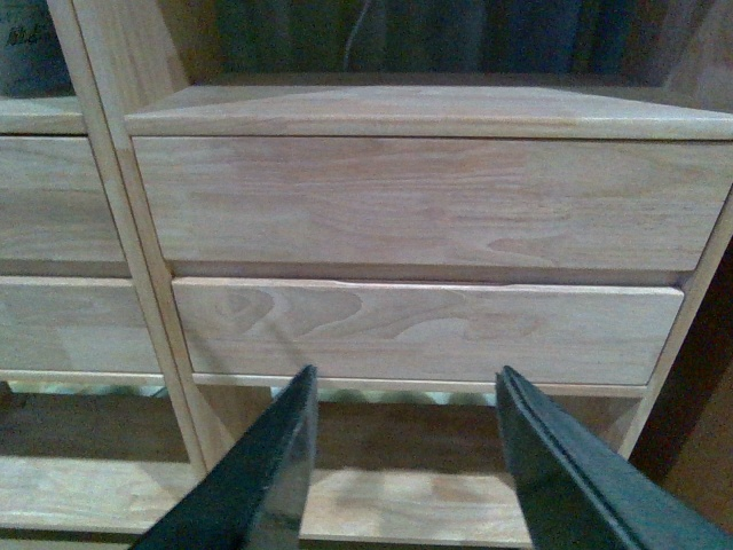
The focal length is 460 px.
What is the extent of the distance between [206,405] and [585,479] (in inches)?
26.28

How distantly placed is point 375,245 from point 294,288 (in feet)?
0.344

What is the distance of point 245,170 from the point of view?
1.417 ft

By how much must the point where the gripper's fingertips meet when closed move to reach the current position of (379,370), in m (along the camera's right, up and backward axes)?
(0.008, -0.090, -0.469)

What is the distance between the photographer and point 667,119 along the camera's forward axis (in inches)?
15.63

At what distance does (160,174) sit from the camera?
439 millimetres

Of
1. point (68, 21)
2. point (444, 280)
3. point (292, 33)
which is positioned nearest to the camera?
point (68, 21)

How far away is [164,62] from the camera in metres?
0.489

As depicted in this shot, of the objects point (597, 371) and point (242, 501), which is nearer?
point (242, 501)

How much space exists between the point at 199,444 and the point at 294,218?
405mm

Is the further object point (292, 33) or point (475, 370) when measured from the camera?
point (292, 33)

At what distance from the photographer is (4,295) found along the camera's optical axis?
0.536m

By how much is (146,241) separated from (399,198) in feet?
0.892

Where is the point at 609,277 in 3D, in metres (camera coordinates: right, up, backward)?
(0.263, 0.003, -0.491)

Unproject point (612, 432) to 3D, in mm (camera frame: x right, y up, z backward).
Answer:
(365, -226, -672)

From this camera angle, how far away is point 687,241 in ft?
1.492

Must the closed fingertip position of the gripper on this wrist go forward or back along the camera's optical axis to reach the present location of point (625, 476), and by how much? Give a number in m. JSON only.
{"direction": "back", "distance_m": 0.034}

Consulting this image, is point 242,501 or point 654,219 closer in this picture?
point 242,501

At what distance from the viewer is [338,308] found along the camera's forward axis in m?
0.521

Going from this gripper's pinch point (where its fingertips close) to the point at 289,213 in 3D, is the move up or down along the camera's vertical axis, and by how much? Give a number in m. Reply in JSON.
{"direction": "up", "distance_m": 0.089}

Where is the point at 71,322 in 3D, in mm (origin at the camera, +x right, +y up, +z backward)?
(-363, -51, -556)

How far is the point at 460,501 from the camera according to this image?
84.0 centimetres

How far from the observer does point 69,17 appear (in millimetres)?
363

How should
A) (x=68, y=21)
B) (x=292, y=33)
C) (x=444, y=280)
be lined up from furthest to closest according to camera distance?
1. (x=292, y=33)
2. (x=444, y=280)
3. (x=68, y=21)

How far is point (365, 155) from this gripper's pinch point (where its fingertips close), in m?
0.346

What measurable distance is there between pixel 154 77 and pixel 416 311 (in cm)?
37.1

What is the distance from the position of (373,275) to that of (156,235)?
0.235m
